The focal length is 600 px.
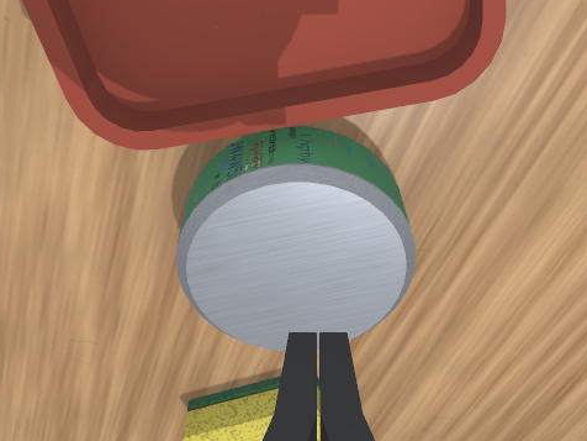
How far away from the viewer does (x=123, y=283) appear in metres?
0.256

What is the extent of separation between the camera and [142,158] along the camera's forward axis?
221mm

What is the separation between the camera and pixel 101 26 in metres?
0.190

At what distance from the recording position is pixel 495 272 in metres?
0.256

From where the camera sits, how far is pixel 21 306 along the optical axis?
10.34 inches

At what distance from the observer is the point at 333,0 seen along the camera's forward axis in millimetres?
186

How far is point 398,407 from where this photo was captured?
12.12 inches

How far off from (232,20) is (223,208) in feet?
0.195

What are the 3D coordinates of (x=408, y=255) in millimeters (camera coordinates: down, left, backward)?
(12, -40, -206)

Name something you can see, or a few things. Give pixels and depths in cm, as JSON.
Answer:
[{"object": "can", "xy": [295, 237], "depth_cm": 19.9}, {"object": "tray", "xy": [255, 22], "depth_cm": 19.0}]

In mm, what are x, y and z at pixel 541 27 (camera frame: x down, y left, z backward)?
(-63, -82, -195)

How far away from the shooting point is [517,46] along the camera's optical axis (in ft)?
0.651
